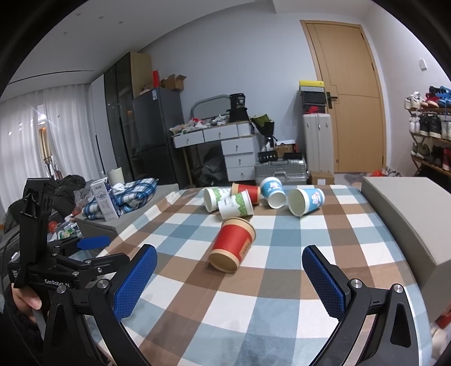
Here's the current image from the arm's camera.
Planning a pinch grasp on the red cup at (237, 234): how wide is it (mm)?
Approx. 59 mm
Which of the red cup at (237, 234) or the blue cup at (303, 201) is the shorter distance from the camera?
The red cup
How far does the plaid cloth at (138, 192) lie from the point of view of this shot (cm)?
Approx. 50.3 cm
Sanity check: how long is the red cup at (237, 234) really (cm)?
Approx. 10.1 cm
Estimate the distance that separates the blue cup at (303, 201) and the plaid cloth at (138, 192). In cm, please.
Approx. 48.2 cm
